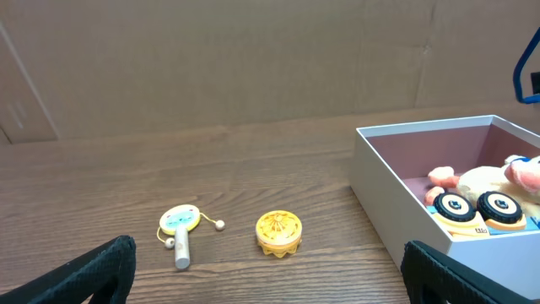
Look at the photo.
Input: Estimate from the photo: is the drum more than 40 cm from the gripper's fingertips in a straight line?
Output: No.
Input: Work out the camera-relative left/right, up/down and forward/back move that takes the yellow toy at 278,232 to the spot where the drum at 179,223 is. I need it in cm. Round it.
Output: left 12, up 0, forward 4
